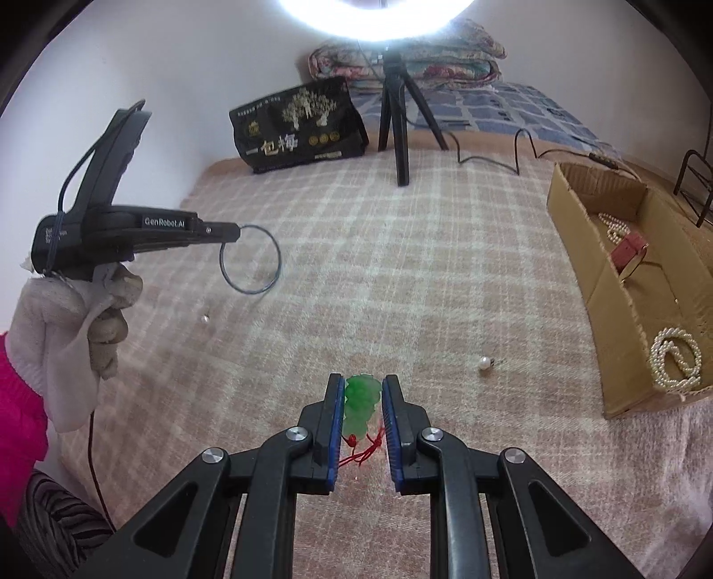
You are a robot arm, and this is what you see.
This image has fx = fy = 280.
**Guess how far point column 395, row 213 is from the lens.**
11.7 in

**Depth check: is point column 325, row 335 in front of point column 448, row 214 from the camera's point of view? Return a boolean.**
True

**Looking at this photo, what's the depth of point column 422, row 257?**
9.9 in

